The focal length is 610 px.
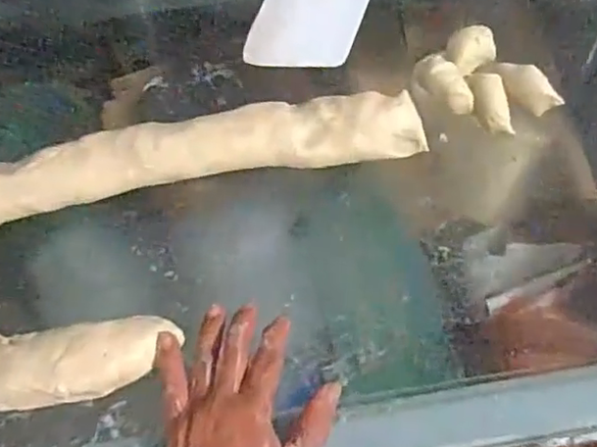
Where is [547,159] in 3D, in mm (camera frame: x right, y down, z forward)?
(443, -116, 1055)

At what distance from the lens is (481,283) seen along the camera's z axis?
995 mm

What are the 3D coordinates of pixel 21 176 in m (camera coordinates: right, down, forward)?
(-0.224, -0.041, 0.516)

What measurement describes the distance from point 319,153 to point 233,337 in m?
0.165

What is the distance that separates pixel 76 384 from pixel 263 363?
127mm

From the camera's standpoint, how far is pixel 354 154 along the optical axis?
1.655ft

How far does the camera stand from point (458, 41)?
537mm

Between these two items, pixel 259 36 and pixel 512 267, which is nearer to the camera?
pixel 259 36

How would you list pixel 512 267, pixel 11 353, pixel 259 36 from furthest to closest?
pixel 512 267 > pixel 259 36 > pixel 11 353

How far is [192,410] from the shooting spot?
16.45 inches

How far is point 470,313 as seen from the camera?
100.1 cm

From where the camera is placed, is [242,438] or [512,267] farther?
[512,267]

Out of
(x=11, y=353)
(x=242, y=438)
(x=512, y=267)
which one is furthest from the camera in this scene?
(x=512, y=267)

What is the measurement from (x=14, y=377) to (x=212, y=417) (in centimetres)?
13.9

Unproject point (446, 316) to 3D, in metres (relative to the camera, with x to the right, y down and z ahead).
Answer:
(0.246, 0.147, 1.016)

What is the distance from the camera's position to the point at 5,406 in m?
0.441

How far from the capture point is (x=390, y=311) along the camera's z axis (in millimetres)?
1066

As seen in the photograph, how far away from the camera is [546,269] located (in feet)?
3.241

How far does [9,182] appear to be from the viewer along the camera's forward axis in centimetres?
51.2

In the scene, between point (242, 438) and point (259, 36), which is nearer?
point (242, 438)

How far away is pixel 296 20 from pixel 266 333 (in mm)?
306

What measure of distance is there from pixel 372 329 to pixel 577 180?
460mm

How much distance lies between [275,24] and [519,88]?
23.7 centimetres
